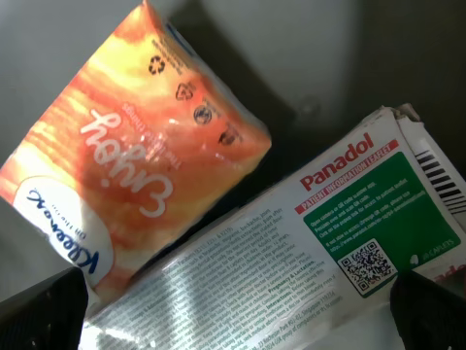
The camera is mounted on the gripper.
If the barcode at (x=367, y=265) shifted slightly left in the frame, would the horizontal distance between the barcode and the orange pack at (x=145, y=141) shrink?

yes

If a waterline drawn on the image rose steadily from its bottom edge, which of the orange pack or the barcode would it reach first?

the barcode

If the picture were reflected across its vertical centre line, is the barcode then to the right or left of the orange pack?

left

